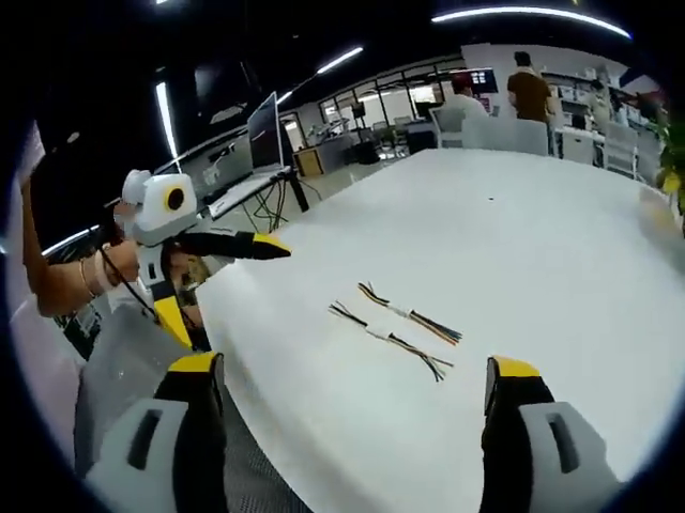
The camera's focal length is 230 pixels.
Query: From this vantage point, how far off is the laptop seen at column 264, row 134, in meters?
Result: about 0.629 meters
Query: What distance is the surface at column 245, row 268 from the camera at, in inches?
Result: about 19.5 inches
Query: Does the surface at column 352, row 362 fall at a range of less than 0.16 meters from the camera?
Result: no
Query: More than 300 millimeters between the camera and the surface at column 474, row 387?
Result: no
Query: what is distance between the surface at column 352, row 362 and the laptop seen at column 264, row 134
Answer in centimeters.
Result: about 72.7 centimeters
